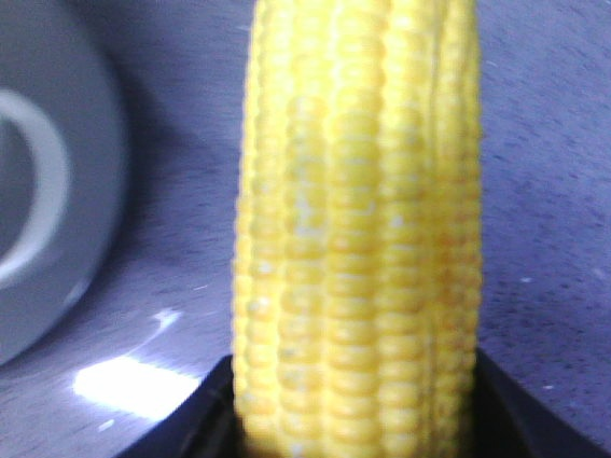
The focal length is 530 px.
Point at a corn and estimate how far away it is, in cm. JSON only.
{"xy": [360, 249], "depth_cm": 7.7}
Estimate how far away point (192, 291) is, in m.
0.29
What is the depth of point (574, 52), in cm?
30.2
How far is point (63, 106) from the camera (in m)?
0.27
